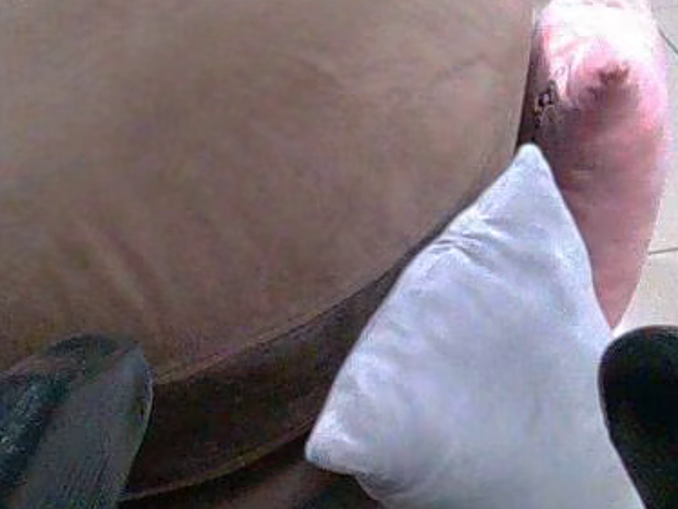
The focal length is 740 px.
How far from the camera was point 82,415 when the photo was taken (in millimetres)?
78

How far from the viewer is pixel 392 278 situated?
51.4 centimetres

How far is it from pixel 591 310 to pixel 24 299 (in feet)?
1.265

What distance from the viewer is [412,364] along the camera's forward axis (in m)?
0.461

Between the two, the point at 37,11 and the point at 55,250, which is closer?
the point at 55,250

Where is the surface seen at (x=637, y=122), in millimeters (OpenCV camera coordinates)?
(258, -114, 656)

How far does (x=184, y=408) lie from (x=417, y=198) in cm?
21.6

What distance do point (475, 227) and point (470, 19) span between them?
0.217 m

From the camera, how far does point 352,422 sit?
43.9 centimetres

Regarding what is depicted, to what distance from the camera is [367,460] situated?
0.430 metres

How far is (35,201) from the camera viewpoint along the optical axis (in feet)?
1.649

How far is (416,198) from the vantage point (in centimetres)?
52.8

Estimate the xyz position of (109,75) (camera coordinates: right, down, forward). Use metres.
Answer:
(-0.177, -0.138, 0.579)

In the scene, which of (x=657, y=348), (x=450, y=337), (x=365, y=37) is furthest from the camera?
(x=365, y=37)

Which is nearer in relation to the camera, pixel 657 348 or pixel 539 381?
pixel 657 348

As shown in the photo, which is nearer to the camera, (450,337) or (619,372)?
(619,372)

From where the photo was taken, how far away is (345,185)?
0.507 metres

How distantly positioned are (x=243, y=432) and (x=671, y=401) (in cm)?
46.9

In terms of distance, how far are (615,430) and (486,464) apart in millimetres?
379

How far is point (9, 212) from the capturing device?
0.502 metres

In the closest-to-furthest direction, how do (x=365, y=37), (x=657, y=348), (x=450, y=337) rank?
(x=657, y=348), (x=450, y=337), (x=365, y=37)

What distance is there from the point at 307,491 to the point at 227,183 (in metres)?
0.326

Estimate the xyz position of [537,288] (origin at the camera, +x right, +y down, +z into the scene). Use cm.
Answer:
(13.3, 2.4, 50.3)
